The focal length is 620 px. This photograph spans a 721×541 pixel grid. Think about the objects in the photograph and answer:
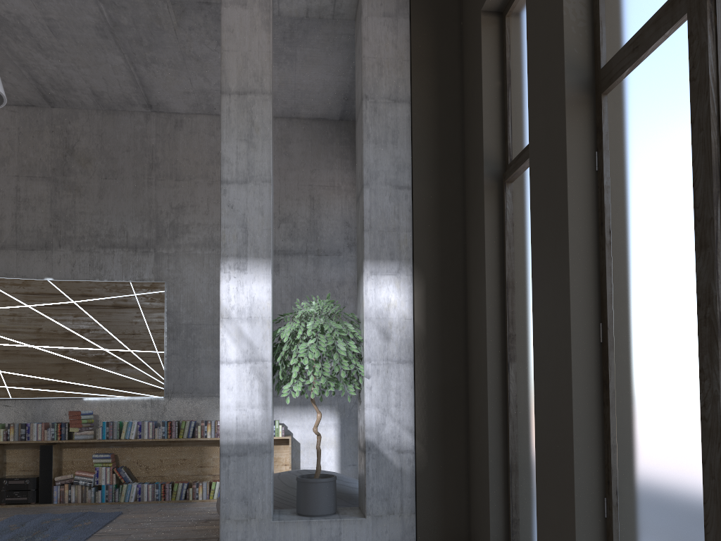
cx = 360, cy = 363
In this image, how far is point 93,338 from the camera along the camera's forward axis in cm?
798

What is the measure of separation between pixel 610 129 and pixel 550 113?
1.27ft

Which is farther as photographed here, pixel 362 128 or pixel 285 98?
pixel 285 98

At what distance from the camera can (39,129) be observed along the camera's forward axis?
806cm

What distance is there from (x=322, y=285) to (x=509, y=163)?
417cm

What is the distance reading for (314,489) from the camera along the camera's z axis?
4997 mm

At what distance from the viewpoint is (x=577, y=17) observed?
3.31m

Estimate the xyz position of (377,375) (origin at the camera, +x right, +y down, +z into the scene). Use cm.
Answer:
(13, 9, 499)

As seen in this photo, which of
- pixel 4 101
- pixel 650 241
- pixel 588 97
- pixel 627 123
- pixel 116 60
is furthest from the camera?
pixel 116 60

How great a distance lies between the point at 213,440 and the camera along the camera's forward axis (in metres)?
8.13

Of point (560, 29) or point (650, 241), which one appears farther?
point (560, 29)

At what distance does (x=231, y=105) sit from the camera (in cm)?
496

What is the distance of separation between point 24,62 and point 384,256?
511 centimetres

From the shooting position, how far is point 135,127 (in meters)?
8.21

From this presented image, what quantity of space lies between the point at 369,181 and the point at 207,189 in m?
3.95

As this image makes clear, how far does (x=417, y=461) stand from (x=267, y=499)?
123cm

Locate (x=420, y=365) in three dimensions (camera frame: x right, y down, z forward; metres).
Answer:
(0.49, 0.02, 5.04)

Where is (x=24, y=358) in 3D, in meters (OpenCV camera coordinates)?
(-4.24, -0.06, 7.80)

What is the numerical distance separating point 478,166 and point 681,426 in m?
2.82

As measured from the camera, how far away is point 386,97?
201 inches

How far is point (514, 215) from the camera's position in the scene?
4578 millimetres

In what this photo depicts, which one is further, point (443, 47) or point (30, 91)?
point (30, 91)

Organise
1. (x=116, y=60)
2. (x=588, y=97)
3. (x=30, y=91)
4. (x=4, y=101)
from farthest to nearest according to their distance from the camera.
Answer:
(x=30, y=91) → (x=116, y=60) → (x=4, y=101) → (x=588, y=97)
